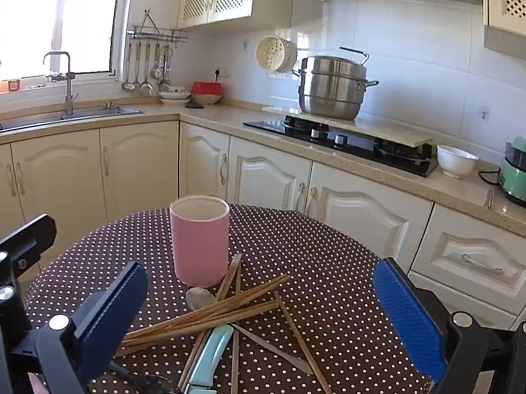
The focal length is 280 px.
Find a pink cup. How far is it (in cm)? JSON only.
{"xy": [194, 227], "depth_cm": 34.0}
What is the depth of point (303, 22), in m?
1.414
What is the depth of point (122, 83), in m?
1.587
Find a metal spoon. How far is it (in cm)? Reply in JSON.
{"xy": [196, 297], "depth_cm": 31.9}
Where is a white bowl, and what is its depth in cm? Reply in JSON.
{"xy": [456, 163], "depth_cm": 72.3}
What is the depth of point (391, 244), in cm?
75.3
